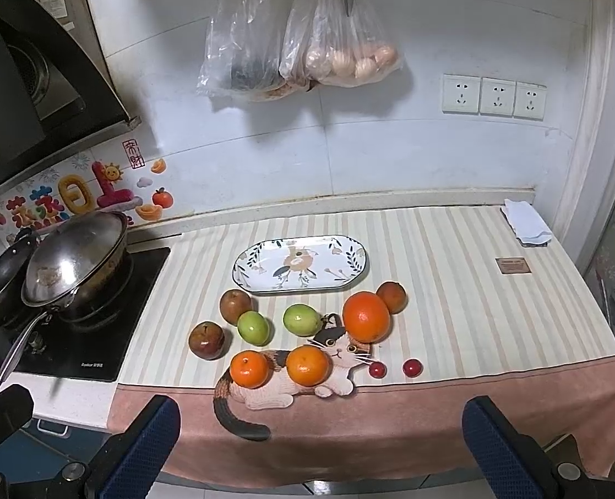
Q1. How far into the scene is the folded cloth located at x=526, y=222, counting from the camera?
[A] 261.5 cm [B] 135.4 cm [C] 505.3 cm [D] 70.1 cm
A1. D

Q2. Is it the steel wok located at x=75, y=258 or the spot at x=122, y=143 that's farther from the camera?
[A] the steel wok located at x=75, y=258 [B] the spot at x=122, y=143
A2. B

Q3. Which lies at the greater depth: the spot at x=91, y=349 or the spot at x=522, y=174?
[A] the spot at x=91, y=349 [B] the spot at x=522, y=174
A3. B

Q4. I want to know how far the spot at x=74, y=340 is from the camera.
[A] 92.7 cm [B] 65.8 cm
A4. B

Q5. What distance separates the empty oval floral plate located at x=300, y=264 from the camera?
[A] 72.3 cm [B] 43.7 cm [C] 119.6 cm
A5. A

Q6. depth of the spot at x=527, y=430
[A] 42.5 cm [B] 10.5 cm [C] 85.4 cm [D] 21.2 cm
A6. A

